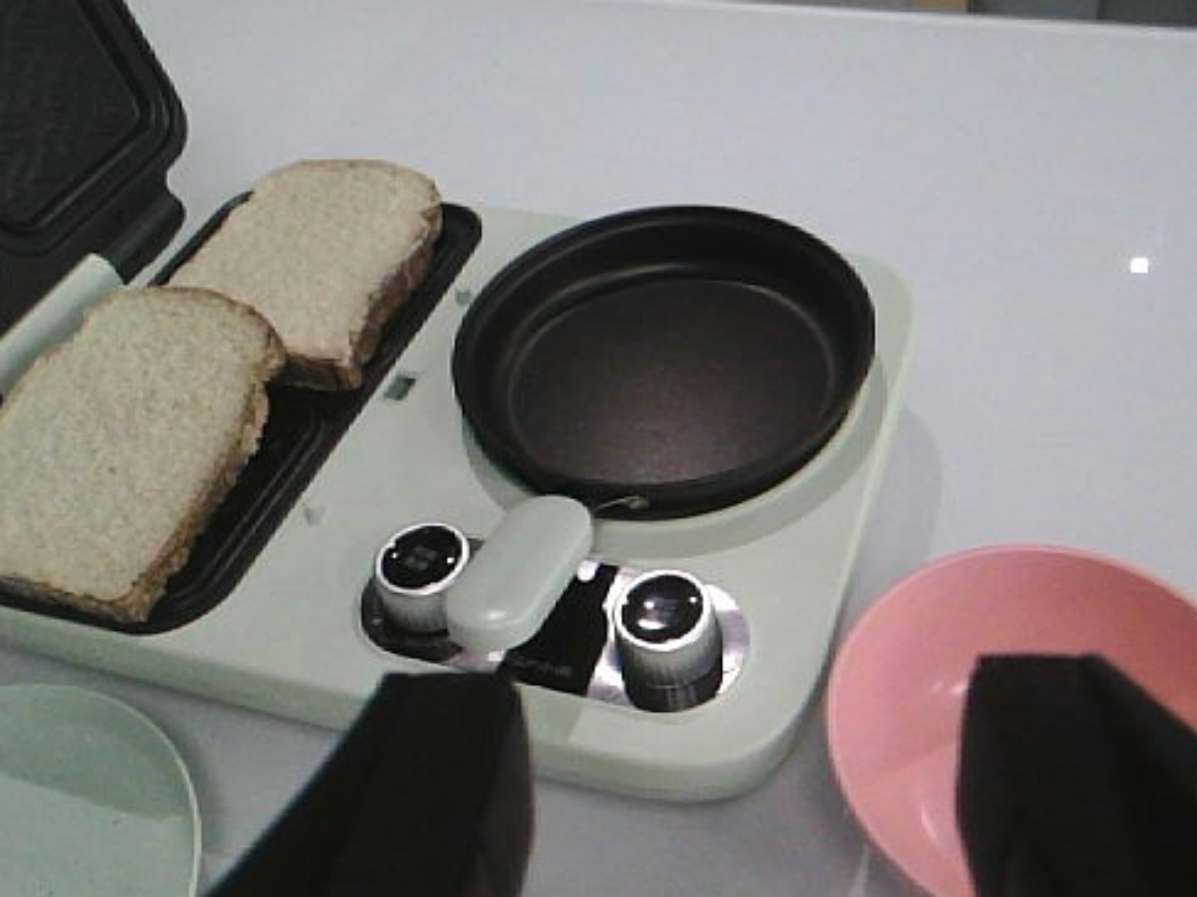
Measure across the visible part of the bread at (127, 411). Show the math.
True span ≈ 13.6 cm
Edge pixels: (15, 591), (202, 291)
Apparent span = √((202 − 15)² + (591 − 291)²) = 354 px
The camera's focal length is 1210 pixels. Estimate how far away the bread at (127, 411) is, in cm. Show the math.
Depth = focal length × true span ÷ apparent span = 1210 × 13.6 ÷ 354 = 46.5 cm
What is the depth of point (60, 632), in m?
0.423
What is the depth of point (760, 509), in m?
0.428
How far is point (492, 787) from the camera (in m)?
0.097
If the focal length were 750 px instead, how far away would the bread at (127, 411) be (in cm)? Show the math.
Depth = focal length × true span ÷ apparent span = 750 × 13.6 ÷ 354 = 28.8 cm
